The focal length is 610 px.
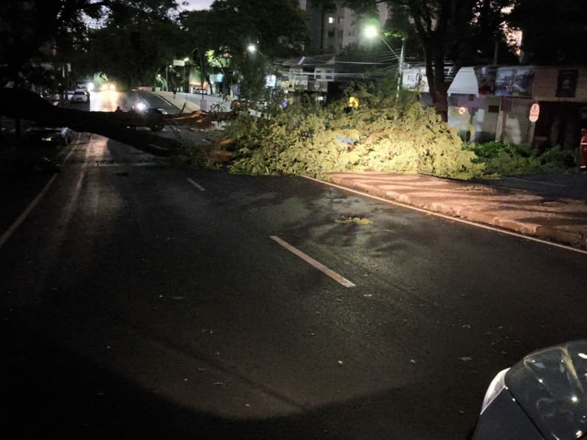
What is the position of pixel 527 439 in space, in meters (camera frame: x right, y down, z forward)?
(0.93, 0.87, 2.38)

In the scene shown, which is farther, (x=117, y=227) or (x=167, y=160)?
(x=167, y=160)

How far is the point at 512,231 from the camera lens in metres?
11.0

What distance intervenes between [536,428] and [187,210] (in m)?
10.7

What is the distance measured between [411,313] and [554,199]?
9347mm

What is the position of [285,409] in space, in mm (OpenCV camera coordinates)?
(-56, 1372, 4374)

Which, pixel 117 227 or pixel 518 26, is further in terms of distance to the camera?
pixel 518 26

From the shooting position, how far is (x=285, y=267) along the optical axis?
323 inches

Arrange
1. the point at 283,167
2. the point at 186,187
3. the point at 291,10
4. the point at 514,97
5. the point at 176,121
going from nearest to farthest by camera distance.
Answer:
the point at 186,187
the point at 283,167
the point at 176,121
the point at 514,97
the point at 291,10

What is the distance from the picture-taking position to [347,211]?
12680mm

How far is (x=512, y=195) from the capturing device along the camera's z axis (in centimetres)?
1476

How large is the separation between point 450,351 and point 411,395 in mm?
998

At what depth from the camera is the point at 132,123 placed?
75.6 ft

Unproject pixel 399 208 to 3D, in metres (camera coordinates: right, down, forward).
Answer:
(2.33, -0.25, 13.25)

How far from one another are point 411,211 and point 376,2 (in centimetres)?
1902

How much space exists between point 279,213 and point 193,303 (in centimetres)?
585

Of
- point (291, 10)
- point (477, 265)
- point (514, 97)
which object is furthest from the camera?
point (291, 10)

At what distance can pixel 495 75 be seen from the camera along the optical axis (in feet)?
99.5

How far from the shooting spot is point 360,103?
2016 cm

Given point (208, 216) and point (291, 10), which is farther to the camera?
point (291, 10)

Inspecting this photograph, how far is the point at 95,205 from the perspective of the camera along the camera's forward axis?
13.2m

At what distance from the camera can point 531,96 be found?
90.7 feet

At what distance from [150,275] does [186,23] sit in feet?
207
